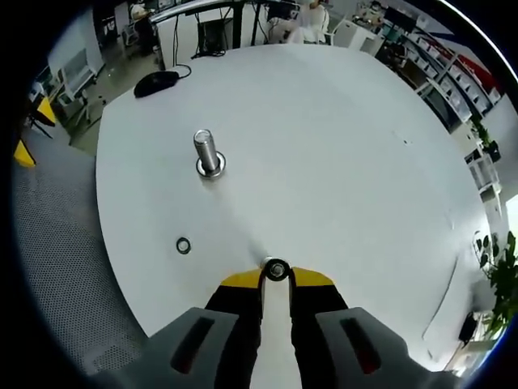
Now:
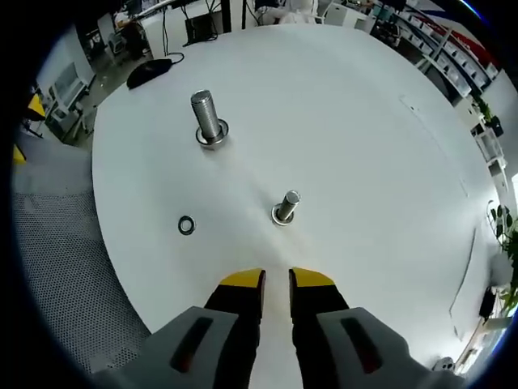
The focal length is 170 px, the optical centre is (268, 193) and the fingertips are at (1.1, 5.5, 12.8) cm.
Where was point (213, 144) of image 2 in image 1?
[211, 176]
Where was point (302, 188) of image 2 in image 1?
[291, 219]
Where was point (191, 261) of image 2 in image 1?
[186, 276]
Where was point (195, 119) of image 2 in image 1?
[196, 152]
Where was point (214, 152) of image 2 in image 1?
[211, 183]
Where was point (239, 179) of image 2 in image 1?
[232, 210]
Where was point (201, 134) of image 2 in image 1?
[200, 165]
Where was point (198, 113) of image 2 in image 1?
[200, 150]
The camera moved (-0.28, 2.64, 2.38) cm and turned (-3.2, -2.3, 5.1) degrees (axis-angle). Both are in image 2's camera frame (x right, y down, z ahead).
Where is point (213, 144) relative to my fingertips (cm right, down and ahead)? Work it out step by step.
Match in image 1: (211, 176)
Lens distortion: too large to triangulate
Estimated depth ≈ 16.8 cm
Right of the camera ≈ -5.8 cm
Down from the camera ≈ -5.1 cm
Offset = (right, down, depth) - fingertips = (-5.8, -5.1, 16.8) - (1.1, 5.5, 12.8) = (-6.9, -10.6, 4.0) cm
Between the fingers? no
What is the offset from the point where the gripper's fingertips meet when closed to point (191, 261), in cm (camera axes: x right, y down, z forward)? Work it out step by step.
Match in image 1: (186, 276)
Lens distortion: too large to triangulate
Estimated depth ≈ 14.1 cm
Right of the camera ≈ -7.3 cm
Down from the camera ≈ 6.5 cm
Offset = (right, down, depth) - fingertips = (-7.3, 6.5, 14.1) - (1.1, 5.5, 12.8) = (-8.4, 1.0, 1.3) cm
Between the fingers? no
